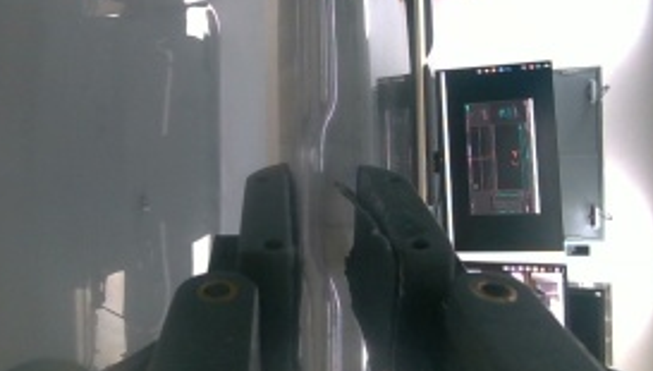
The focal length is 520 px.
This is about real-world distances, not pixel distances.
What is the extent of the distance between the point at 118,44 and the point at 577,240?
4.317 metres

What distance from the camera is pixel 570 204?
158.57 inches

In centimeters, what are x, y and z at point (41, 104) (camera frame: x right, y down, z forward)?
(-9.3, -2.6, 16.0)

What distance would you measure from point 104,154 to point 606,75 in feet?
14.126

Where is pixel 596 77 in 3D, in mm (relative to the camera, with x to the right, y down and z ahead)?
(1930, -777, 3911)

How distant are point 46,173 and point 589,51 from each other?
4319 millimetres

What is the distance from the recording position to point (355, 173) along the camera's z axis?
0.336 feet

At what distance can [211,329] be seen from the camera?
0.061 metres

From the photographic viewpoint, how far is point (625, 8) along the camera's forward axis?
3828mm

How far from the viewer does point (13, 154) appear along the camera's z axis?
148 mm

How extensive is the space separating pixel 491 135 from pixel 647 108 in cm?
276.6

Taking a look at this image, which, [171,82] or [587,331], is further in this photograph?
[587,331]

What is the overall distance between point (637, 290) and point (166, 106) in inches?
174.76

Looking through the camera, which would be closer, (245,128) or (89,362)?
(89,362)

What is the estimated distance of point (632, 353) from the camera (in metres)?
3.987

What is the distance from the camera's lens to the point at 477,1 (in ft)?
13.075

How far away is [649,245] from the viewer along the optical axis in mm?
3919

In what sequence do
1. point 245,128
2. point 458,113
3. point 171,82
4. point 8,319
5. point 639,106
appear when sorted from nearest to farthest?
1. point 8,319
2. point 171,82
3. point 245,128
4. point 458,113
5. point 639,106

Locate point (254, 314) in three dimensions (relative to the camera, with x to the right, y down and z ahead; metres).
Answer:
(-0.009, 0.016, 0.065)

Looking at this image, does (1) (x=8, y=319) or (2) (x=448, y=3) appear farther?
(2) (x=448, y=3)

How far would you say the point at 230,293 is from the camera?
69mm

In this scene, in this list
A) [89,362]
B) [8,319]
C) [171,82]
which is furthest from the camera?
[171,82]

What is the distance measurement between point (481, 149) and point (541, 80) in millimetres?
278
